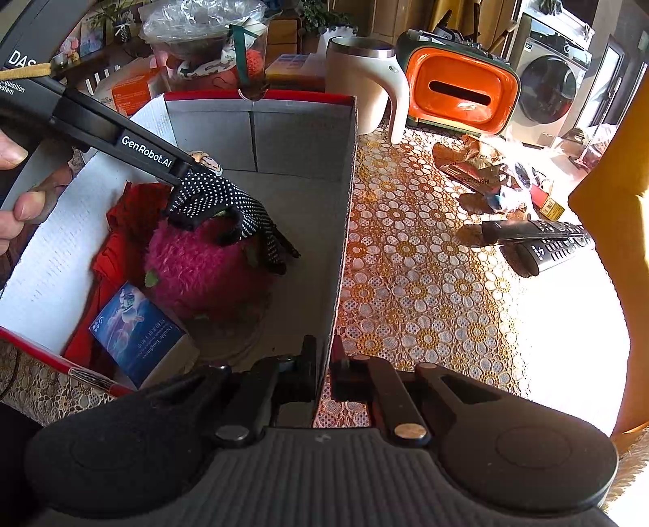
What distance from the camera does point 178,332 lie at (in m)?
0.173

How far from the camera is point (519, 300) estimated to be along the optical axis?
248mm

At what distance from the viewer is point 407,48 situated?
31.7 cm

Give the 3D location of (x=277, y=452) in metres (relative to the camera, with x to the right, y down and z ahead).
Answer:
(-0.008, 0.034, 0.049)

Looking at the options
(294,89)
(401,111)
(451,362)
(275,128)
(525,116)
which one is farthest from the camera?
(525,116)

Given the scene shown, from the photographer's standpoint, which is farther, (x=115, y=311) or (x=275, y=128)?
(x=275, y=128)

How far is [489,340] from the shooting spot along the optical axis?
8.89 inches

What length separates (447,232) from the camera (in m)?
0.290

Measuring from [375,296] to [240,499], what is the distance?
8.58 inches

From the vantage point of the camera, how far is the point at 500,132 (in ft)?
1.231

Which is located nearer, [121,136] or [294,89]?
[121,136]

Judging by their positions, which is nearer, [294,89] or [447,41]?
[447,41]

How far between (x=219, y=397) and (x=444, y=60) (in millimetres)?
441

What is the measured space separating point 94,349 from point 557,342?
0.406 meters

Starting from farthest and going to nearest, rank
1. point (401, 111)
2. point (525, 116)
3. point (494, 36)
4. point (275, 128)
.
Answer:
point (525, 116), point (494, 36), point (401, 111), point (275, 128)

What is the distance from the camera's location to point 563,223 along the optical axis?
11.44 inches

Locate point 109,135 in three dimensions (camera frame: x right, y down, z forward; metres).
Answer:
(-0.111, -0.071, 0.118)

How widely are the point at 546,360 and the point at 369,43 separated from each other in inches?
16.52

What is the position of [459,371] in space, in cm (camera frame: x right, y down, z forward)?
(10.7, 7.8, 21.1)

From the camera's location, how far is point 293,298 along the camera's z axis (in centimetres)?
23.9

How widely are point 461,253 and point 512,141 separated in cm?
25.4

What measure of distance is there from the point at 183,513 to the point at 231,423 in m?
0.025

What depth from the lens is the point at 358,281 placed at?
0.254 m
